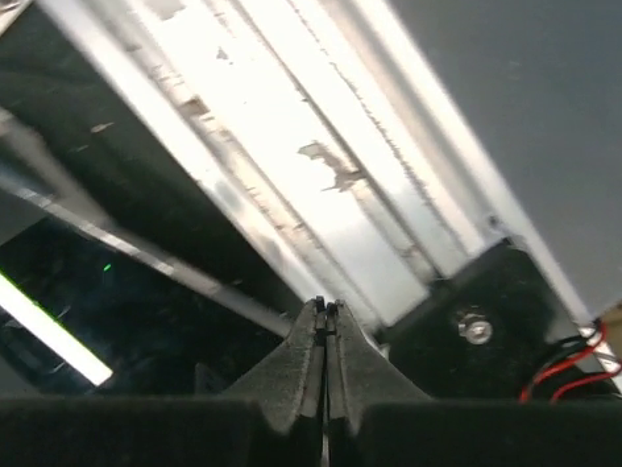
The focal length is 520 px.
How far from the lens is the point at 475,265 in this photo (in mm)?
202

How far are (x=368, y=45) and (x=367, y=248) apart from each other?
0.072 meters

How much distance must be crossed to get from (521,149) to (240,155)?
0.342 feet

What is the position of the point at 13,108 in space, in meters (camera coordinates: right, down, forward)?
(-0.099, -0.042, 0.176)

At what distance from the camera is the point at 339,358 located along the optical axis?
10.0 cm

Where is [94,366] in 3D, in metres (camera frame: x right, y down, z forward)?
(-0.075, 0.046, 0.181)

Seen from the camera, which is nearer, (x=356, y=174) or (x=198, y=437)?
(x=198, y=437)

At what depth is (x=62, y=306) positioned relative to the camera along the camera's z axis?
17.4 centimetres

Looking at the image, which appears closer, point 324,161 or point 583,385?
point 324,161

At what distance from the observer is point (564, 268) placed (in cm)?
20.6

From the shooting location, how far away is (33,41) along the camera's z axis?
0.567 feet

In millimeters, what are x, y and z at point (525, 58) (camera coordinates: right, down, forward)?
(78, -63, 185)

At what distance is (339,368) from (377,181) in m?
0.106

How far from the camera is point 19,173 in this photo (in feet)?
0.547

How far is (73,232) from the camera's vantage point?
0.555 ft

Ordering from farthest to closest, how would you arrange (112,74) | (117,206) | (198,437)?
(117,206), (112,74), (198,437)

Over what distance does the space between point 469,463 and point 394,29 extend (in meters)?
0.169

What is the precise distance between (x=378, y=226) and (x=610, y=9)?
0.116 metres

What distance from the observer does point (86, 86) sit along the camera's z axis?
0.584 ft

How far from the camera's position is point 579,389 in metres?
0.212

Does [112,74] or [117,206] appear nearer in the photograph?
[112,74]

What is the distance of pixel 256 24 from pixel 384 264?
96mm

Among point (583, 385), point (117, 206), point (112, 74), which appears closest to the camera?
point (112, 74)
